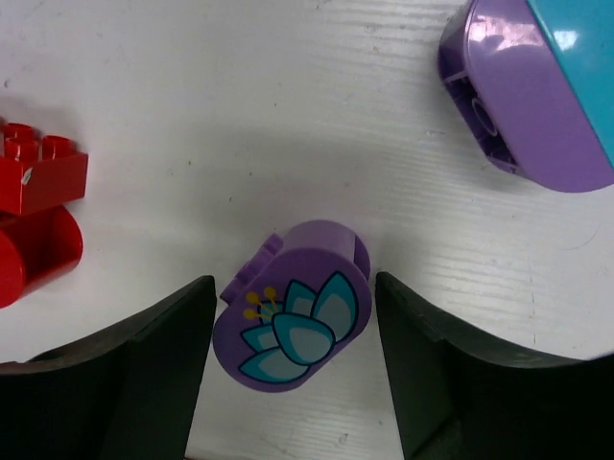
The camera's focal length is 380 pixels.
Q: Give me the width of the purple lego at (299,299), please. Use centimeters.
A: 4.4 cm
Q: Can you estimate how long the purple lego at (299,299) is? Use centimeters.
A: 6.8 cm
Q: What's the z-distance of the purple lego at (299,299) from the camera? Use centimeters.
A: 12.3 cm
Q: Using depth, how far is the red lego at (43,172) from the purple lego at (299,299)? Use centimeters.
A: 10.1 cm
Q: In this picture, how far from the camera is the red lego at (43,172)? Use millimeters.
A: 132 mm
